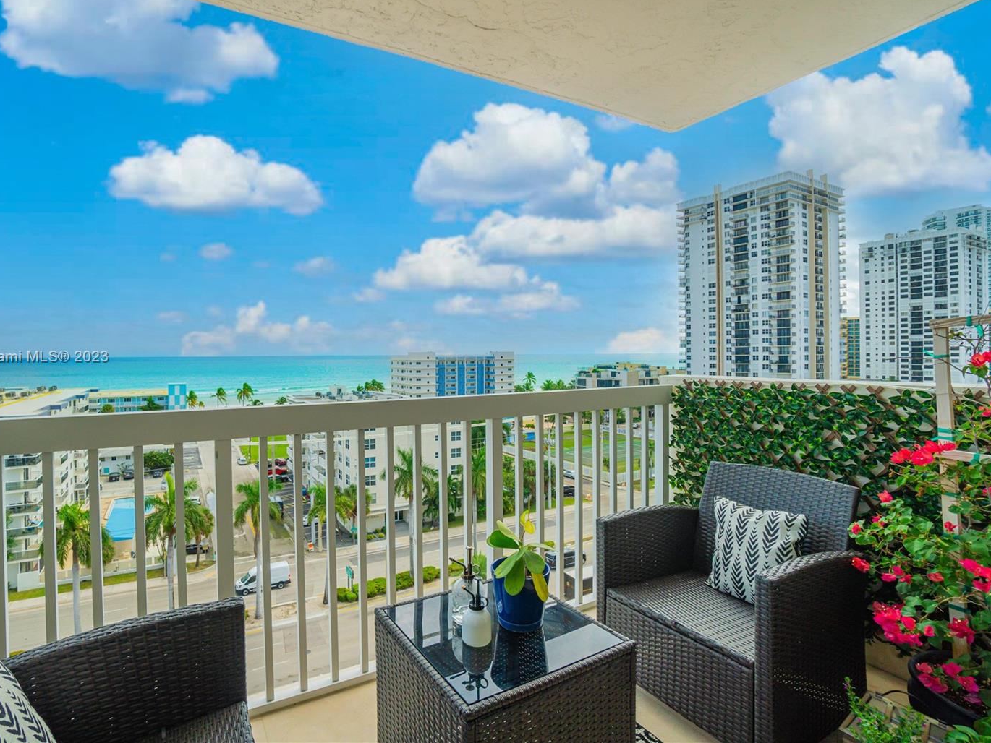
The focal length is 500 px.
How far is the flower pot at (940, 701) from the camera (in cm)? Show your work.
Edge pixels: (945, 650), (945, 724)
True size ≈ 23.3 cm
Apparent size = 724 - 650 = 74 px
Depth = focal length * true size / apparent size = 500 * 23.3 / 74 = 157.4 cm
